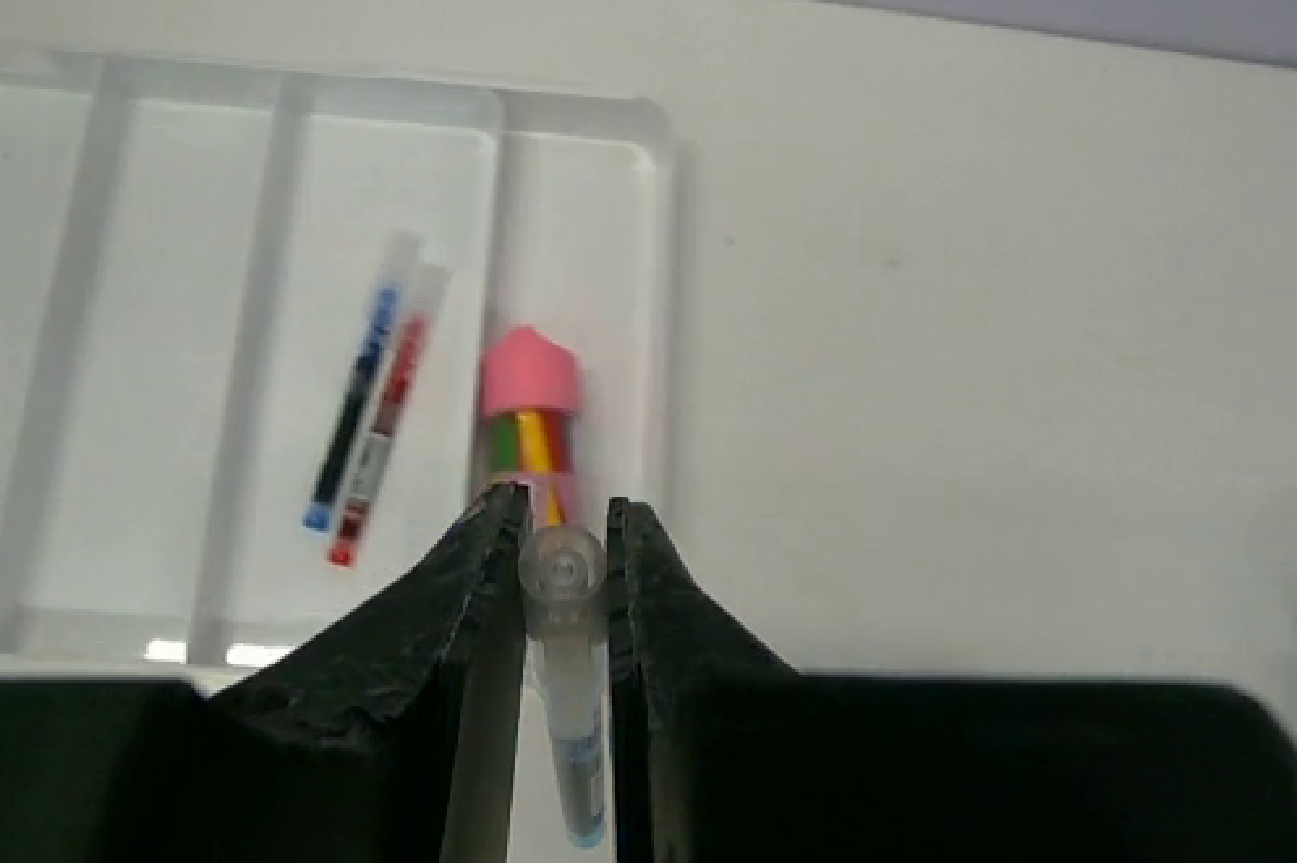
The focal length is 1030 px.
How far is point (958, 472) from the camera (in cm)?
48.2
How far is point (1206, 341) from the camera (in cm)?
51.5
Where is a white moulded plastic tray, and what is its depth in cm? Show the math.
Position in the image: (100, 320)
Endpoints: (205, 662), (253, 70)
Size in the image = √((253 − 205)² + (662 − 70)²) = 594 px
Physical size ≈ 26.8 cm
Distance from the camera = focal length × physical size ÷ size in the image = 1030 × 26.8 ÷ 594 = 46.5 cm
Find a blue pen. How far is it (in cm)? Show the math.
Position in the image: (404, 249)
Endpoints: (310, 529), (408, 234)
Size in the image = √((408 − 310)² + (529 − 234)²) = 311 px
Physical size ≈ 14.3 cm
Distance from the camera = focal length × physical size ÷ size in the image = 1030 × 14.3 ÷ 311 = 47.4 cm
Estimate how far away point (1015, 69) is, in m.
0.55
